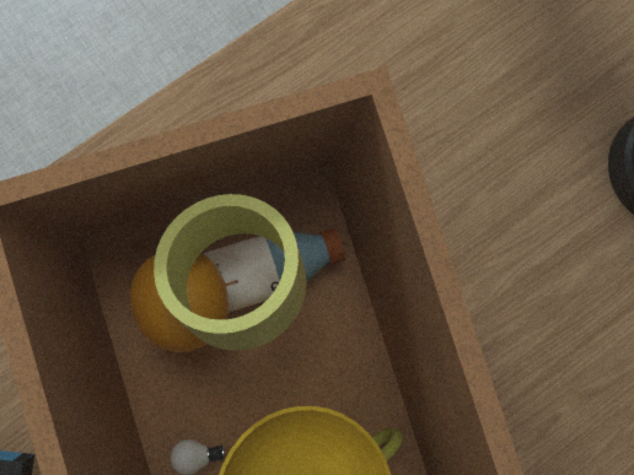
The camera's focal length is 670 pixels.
[request] Is the bulb at <193, 457> more than 0.25 m from where the picture was taken? Format: JSON
[reply] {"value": true}
[request] Next, the distance between the bowl at <304, 473> and the bulb at <193, 457>. In meters, please. Format: JSON
[reply] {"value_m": 0.103}
[request] How far away does the bowl at <304, 473> sit from the point where this was shot (meters)? Format: JSON
[reply] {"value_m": 0.515}
